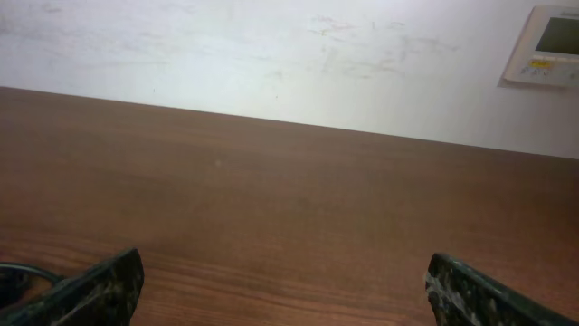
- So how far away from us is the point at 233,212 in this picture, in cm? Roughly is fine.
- about 37 centimetres
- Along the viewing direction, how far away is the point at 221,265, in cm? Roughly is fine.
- about 30 centimetres
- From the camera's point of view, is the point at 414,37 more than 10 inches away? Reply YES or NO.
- YES
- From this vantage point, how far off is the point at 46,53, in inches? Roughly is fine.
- about 24 inches
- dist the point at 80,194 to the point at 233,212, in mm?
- about 196 millimetres
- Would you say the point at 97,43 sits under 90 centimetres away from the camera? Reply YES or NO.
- YES
